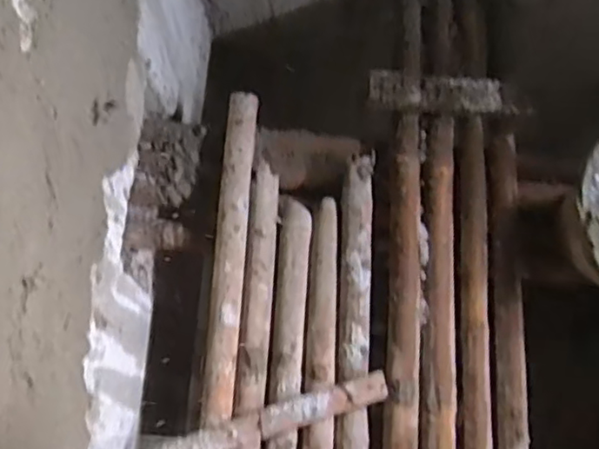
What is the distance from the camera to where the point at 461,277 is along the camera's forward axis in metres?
1.11

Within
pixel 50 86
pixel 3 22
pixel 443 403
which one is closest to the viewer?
pixel 3 22

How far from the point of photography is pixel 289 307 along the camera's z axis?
109.0cm

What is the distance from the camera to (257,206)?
1.13m

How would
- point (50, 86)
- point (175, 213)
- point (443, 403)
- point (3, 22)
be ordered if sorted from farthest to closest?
point (175, 213) > point (443, 403) > point (50, 86) > point (3, 22)

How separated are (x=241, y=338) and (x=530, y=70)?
2.768 feet

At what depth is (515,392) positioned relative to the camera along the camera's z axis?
102.1cm

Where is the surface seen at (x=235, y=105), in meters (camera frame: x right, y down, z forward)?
(-0.116, -0.215, 1.149)

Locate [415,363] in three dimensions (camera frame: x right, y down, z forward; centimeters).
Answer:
(19.0, 22.8, 104.8)

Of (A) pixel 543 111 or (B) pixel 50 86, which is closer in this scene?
(B) pixel 50 86

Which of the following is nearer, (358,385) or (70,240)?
(70,240)

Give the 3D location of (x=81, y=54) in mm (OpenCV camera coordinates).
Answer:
(-261, -204, 765)

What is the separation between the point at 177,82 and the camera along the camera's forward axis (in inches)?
49.55

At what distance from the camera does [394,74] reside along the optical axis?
111.8 cm

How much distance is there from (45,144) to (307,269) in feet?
1.74

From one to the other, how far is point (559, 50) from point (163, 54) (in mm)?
817

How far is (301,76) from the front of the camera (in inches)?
63.40

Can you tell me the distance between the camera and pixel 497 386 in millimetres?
1046

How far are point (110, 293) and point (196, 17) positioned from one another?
70.4cm

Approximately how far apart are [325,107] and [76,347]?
93.7 cm

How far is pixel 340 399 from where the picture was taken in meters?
1.04

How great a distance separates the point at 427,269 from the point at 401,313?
8.7 centimetres

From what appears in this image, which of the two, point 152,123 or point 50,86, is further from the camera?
point 152,123
